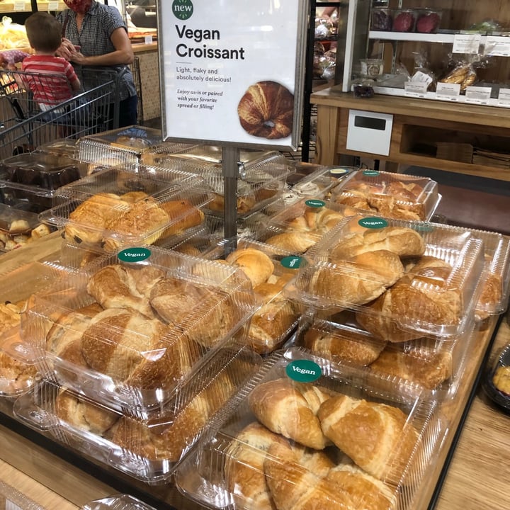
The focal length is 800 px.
Prompt: Give me the range from the camera to the bread roll seen at (370, 435). Answer in a sentence.
Response: The camera is separated from the bread roll seen at (370, 435) by 78.4 cm.

Prompt: Give me the range from the camera to the plastic clamshell container seen at (136, 433). Answer in a sentence.
Response: The camera is separated from the plastic clamshell container seen at (136, 433) by 82.7 cm.

Prompt: Give me the range from the camera to the spot at pixel (182, 352). Answer in a sentence.
Response: The camera is separated from the spot at pixel (182, 352) by 84.6 cm.

Prompt: Give me the range from the camera to the spot at pixel (404, 332). Answer in a sentence.
Response: The camera is separated from the spot at pixel (404, 332) by 89.5 cm.

Prompt: Give me the range from the camera to the spot at pixel (192, 297). Answer in a sentence.
Response: The camera is separated from the spot at pixel (192, 297) by 90.1 cm.

Prompt: Give me the range from the camera to the spot at pixel (36, 428). Answer in a sentence.
Response: The camera is separated from the spot at pixel (36, 428) by 87.9 cm.

Prompt: distance the plastic clamshell container seen at (136, 433) and the spot at pixel (404, 332)
Answer in a sentence.
Response: The 3D distance between the plastic clamshell container seen at (136, 433) and the spot at pixel (404, 332) comes to 31.6 cm.

Prompt: Measure the straight-line distance from the bread roll seen at (370, 435) to the spot at pixel (192, 297). Answer in a sentence.
Response: As the crow flies, the bread roll seen at (370, 435) to the spot at pixel (192, 297) is 25.4 cm.

